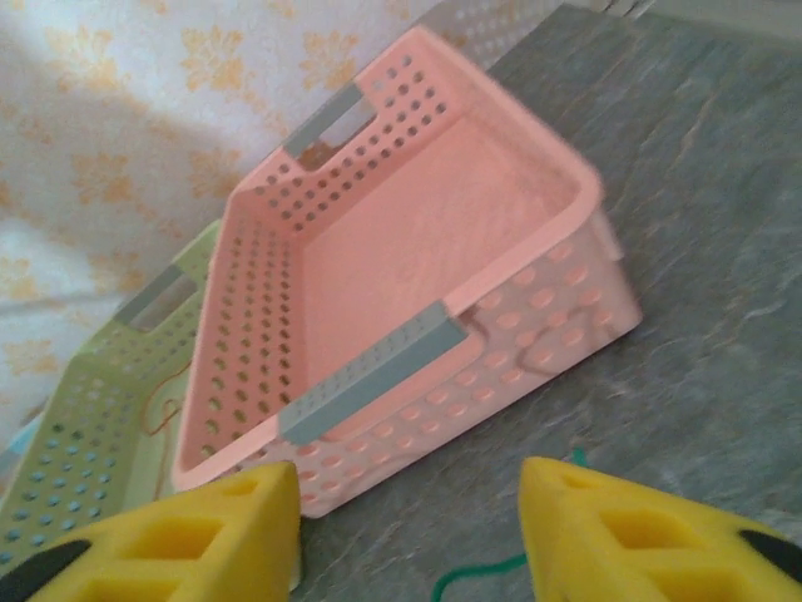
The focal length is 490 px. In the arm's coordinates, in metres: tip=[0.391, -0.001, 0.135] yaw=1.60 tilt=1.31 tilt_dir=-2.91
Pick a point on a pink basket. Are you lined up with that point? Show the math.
Pink basket: at (414, 251)
Going straight down, the gripper lands: below the image
Gap right in the image ~ -0.074 m
Gap up in the image ~ 0.223 m
Image right, in the arm's axes = (cos(yaw), sin(yaw)) = (cos(1.60), sin(1.60)) = (-0.029, 1.000)
Image up, in the arm's axes = (-sin(yaw), cos(yaw)) = (-1.000, -0.029)
Move = gap right * image right + gap up * image up = -0.074 * (-0.029, 1.000) + 0.223 * (-1.000, -0.029) = (-0.221, -0.080) m
Target = tip + move = (0.391, -0.001) + (-0.221, -0.080) = (0.170, -0.081) m
Length of the move = sqrt((-0.221)**2 + (-0.080)**2) = 0.235 m
Lined up (within 0.02 m)? 0.235 >= 0.02, so no
